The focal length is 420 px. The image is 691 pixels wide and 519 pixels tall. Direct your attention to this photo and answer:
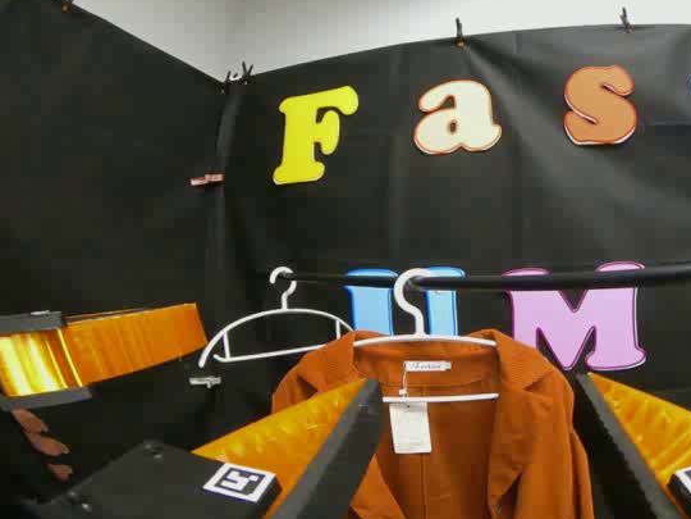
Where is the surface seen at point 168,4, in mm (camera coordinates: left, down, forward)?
(931, -1189, 1393)

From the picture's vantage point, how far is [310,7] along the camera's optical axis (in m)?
1.637

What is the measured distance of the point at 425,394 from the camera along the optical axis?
1.639 ft

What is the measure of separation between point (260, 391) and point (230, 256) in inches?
18.87

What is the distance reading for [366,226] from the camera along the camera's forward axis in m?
1.029

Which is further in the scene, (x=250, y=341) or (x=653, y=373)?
(x=250, y=341)

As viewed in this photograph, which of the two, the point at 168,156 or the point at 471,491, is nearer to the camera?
the point at 471,491

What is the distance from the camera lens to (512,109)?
885 millimetres

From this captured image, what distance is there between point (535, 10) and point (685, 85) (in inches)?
30.39

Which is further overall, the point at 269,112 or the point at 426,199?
the point at 269,112

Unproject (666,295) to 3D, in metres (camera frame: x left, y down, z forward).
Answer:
(-0.685, 0.121, 0.695)

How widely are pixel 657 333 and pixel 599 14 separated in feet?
3.405

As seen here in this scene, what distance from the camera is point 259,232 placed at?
1.181 meters

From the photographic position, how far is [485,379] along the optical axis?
484 mm

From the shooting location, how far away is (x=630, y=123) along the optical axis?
74.2 centimetres

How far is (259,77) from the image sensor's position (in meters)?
1.260

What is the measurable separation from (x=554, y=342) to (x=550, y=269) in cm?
19.0

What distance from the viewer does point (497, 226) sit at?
0.883 m

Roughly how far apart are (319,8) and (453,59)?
105.7 centimetres

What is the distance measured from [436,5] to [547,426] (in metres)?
1.685

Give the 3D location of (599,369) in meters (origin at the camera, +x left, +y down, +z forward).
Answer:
(-0.536, 0.306, 0.757)

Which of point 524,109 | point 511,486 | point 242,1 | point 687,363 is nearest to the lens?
point 511,486

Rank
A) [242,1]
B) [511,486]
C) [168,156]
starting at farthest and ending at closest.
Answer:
[242,1], [168,156], [511,486]
